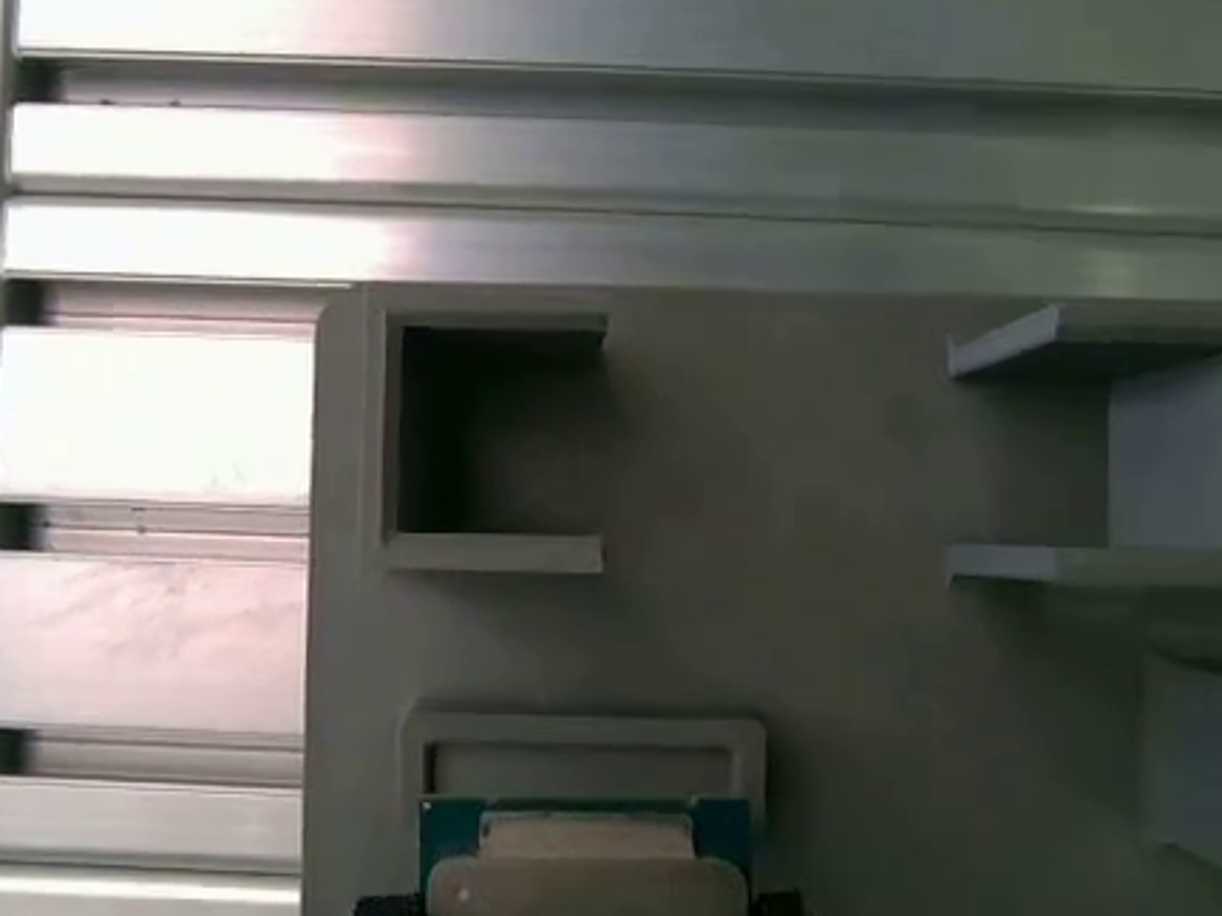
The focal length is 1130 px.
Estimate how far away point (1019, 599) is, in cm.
18.9
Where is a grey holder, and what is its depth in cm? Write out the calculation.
Location: (1197, 398)
Endpoints: (1119, 584), (1123, 323)
Size in the image = √((1123 - 1119)² + (584 - 323)²) = 261 px
True size ≈ 3.6 cm
Distance = focal length · true size / size in the image = 1130 · 3.6 / 261 = 15.6 cm
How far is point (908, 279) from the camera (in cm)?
19.7
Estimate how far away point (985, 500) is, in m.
0.189
